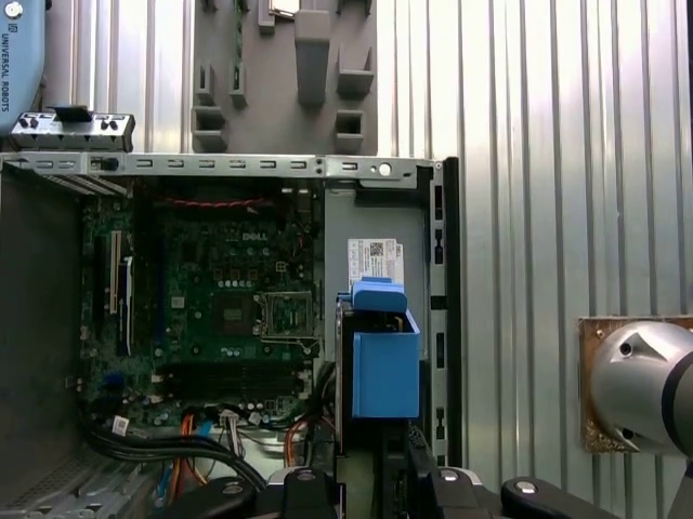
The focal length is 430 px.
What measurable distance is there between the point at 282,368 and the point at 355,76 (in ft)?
1.048

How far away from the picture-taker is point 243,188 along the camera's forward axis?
32.7 cm

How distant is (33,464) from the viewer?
1.204ft

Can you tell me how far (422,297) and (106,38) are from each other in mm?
452

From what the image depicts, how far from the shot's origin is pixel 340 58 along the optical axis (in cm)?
45.6

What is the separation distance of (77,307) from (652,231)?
2.164 ft

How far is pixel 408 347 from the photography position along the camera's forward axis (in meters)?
0.135

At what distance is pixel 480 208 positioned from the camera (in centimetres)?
49.9

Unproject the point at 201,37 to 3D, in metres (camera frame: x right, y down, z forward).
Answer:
(-0.162, -0.254, 0.474)

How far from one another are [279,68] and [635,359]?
1.647ft

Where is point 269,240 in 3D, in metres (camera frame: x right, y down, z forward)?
(-0.084, -0.026, 0.460)

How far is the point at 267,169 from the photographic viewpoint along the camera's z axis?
12.21 inches

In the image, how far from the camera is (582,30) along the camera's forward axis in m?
0.520

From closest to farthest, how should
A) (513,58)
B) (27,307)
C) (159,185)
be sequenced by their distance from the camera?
(159,185)
(27,307)
(513,58)

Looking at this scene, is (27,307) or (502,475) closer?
(27,307)

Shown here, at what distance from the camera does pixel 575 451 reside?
1.629ft

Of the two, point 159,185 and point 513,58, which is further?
point 513,58

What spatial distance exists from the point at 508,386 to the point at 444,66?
1.259 feet

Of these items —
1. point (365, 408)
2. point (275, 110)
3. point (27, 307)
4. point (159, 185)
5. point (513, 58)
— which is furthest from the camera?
point (513, 58)

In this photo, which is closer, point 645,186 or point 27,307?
point 27,307

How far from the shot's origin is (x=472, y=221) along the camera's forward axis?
1.633 ft

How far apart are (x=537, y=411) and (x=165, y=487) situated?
406mm

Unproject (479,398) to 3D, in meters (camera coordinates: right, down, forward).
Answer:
(0.152, 0.155, 0.492)
